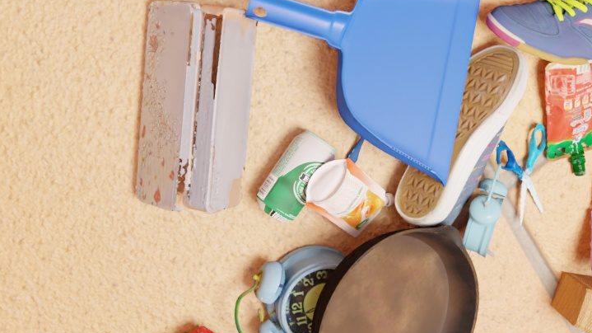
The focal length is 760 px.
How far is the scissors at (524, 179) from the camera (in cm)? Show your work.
Opposite edges: (541, 123), (541, 212)
Real span across the line of sight ≈ 10.9 cm
Span in the image = 212 - 123 = 89 px
Distance = focal length × real span / span in the image = 760 × 10.9 / 89 = 93.1 cm
